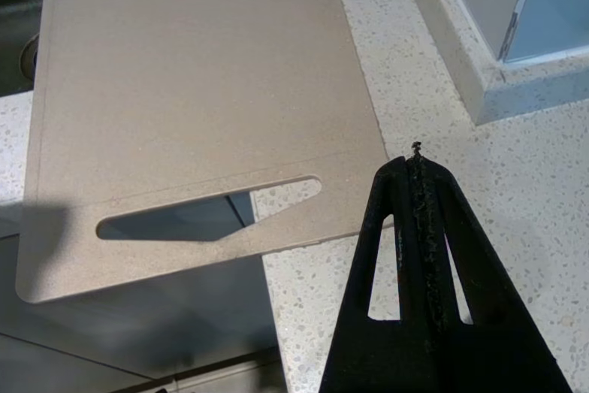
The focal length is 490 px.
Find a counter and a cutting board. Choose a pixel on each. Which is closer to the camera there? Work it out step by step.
Counter: at (560, 234), depth ~ 30.3 cm
Cutting board: at (199, 92), depth ~ 35.7 cm
Compare the depths: 30.3 < 35.7
Answer: counter
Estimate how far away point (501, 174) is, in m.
0.326
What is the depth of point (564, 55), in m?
0.330
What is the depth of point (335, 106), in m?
0.354
